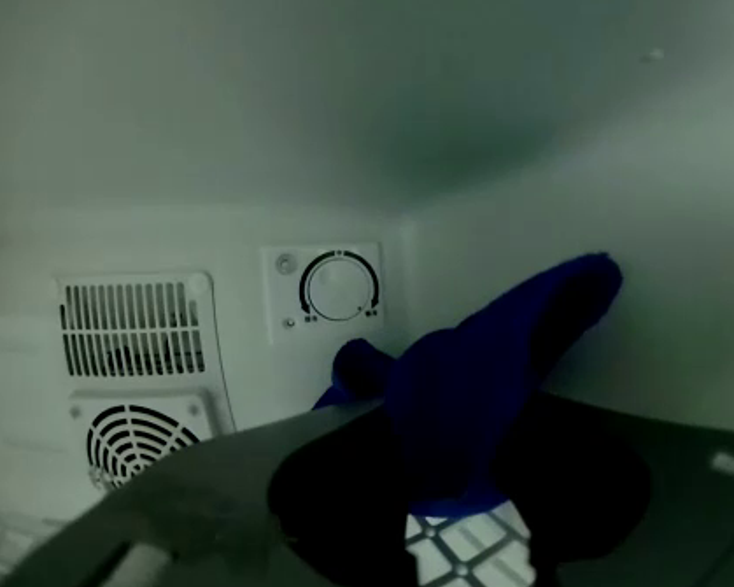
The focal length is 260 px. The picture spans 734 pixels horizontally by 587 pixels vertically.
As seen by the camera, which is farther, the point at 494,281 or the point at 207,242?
the point at 207,242

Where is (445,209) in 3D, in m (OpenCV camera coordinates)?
(0.039, -0.043, 0.127)

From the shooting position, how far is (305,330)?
15.2 cm

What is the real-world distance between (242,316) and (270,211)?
57 millimetres

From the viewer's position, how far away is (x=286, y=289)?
5.82 inches

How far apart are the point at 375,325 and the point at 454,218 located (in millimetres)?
78

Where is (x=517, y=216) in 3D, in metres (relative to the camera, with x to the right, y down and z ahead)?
(0.056, -0.029, 0.086)

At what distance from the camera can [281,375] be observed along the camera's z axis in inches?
5.87

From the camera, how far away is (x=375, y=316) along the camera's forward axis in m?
0.160

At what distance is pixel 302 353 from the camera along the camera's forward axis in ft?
0.498

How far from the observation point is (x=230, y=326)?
142 mm

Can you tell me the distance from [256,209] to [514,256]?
129 millimetres

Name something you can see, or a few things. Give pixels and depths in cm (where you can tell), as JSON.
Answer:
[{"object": "round dial", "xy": [338, 288], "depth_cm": 15.4}, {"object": "bunched blue cloth", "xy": [482, 381]}, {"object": "wire shelf", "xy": [468, 570]}]

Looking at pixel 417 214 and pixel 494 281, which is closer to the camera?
pixel 494 281

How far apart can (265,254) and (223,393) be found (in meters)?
0.077

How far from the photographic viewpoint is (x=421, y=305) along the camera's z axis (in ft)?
0.530

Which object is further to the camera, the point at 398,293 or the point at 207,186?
the point at 398,293

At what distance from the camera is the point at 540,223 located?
76 millimetres
